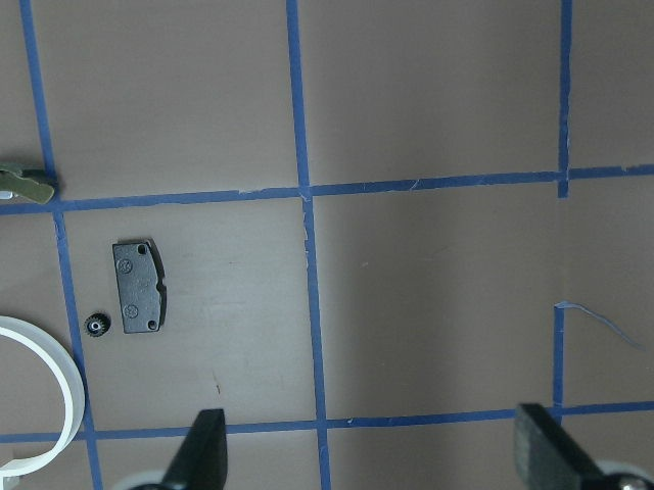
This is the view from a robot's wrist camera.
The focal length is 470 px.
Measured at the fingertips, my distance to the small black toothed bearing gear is 15.4 in.
